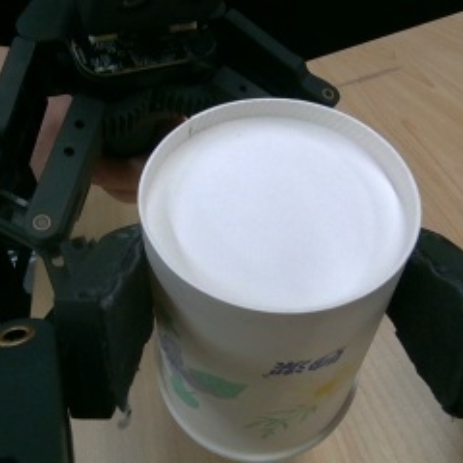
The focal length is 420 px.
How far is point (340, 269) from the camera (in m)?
0.075
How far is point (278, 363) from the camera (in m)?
0.076
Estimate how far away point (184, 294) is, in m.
0.074
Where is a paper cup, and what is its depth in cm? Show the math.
Pixel: (278, 199)
Edge pixels: (155, 293), (404, 263)
Size in the image = √((404 − 155)² + (293 − 263)²) = 251 px
Actual size ≈ 4.6 cm
Distance = focal length × actual size / size in the image = 420 × 4.6 / 251 = 7.7 cm
